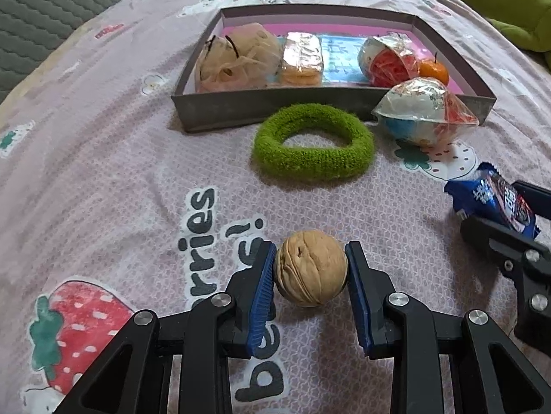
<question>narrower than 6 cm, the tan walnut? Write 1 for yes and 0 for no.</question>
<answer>1</answer>
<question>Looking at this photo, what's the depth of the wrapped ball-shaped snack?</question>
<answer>16.2 cm</answer>
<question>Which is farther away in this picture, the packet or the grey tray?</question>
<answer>the grey tray</answer>
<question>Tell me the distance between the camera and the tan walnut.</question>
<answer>9.6 cm</answer>
